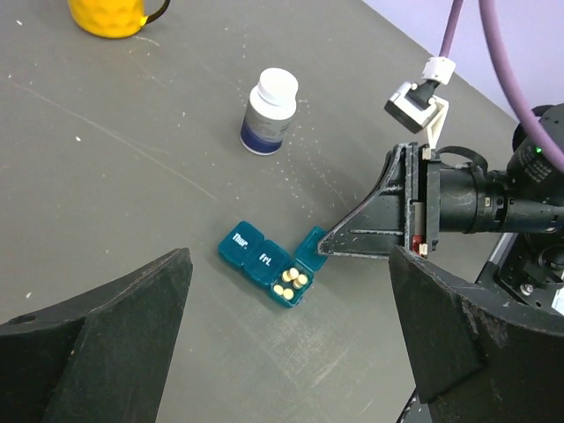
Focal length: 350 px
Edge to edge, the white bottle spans 1.9 inches.
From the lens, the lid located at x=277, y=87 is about 13.3 inches away.
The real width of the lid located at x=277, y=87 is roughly 1.5 inches.
